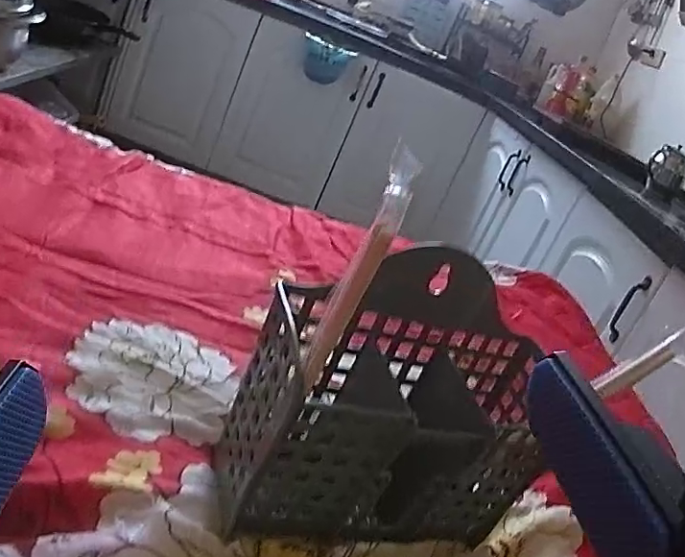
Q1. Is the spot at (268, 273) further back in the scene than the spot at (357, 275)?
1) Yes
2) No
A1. 1) Yes

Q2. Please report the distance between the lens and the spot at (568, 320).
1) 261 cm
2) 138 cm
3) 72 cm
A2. 3) 72 cm

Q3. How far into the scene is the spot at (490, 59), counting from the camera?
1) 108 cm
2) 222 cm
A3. 2) 222 cm

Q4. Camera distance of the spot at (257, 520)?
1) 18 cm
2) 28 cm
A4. 2) 28 cm

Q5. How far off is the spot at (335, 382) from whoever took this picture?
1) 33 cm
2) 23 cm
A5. 1) 33 cm

